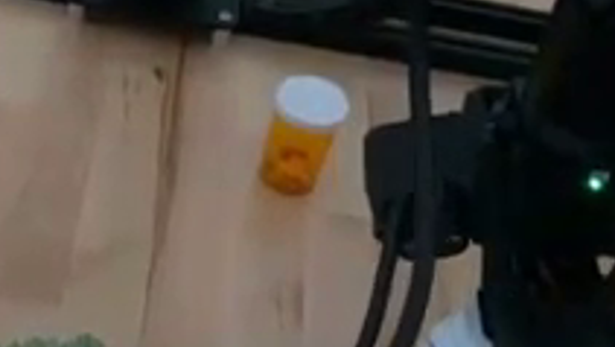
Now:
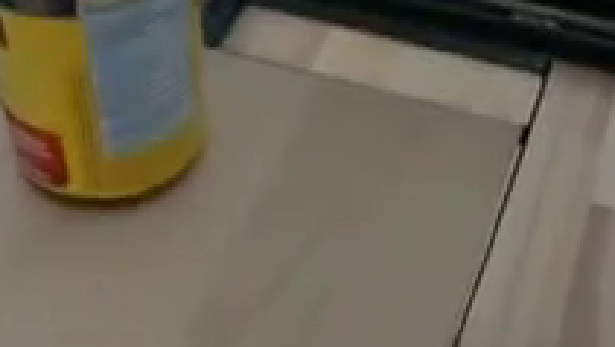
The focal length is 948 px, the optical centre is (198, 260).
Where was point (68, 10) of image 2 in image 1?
out of view
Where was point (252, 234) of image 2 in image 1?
out of view
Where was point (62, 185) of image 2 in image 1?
out of view
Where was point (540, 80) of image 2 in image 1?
out of view
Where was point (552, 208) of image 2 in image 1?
out of view
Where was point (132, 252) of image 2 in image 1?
out of view
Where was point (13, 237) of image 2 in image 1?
out of view
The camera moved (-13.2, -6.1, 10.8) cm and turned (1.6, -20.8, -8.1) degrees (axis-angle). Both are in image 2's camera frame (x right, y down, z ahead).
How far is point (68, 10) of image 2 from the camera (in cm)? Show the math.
Same point in image 1: out of view, so can't triangulate
Estimated depth ~ 27.3 cm
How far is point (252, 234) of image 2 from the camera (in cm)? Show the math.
Same point in image 1: out of view, so can't triangulate
Estimated depth ~ 32.9 cm
